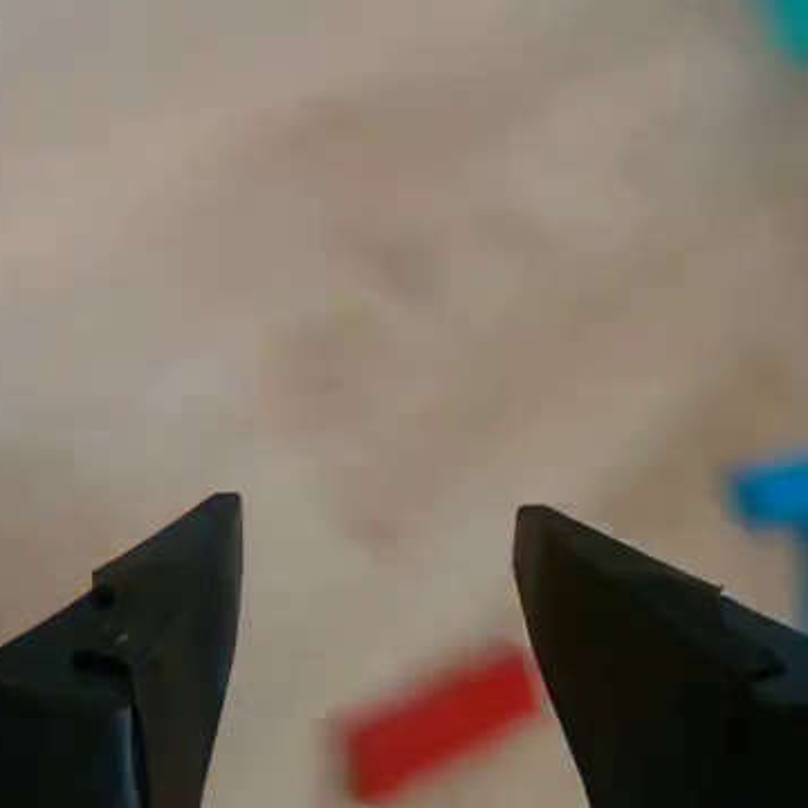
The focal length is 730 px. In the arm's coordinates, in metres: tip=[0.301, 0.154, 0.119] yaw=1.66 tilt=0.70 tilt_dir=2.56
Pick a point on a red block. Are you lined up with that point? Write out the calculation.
Red block: at (443, 717)
Spot straight below the gripper: (174, 543)
Error right in the picture ≈ 0.096 m
Error up in the picture ≈ -0.060 m
Picture right, in the arm's axes = (cos(yaw), sin(yaw)) = (cos(1.66), sin(1.66)) = (-0.089, 0.996)
Picture up, in the arm's axes = (-sin(yaw), cos(yaw)) = (-0.996, -0.089)
Move = error right × picture right + error up × picture up = 0.096 × (-0.089, 0.996) + (-0.060) × (-0.996, -0.089) = (0.051, 0.101) m
New position = tip + move = (0.301, 0.154) + (0.051, 0.101) = (0.352, 0.255) m
Distance to move = √(0.051² + 0.101²) = 0.113 m
Lined up (within 0.02 m)? 0.113 ≥ 0.02, so no
